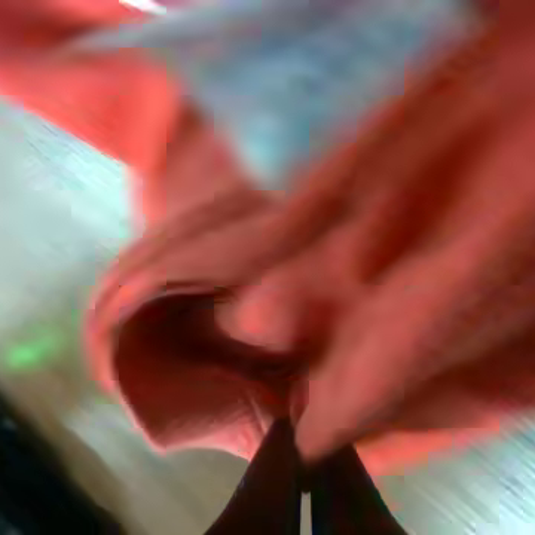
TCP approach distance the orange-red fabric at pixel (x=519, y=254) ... 0.7 in
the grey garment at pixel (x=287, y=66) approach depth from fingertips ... 1.8 in
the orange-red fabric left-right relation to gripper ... right
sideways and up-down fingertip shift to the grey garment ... left: 0.2 in, up: 2.6 in
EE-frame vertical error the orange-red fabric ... up: 1.3 in
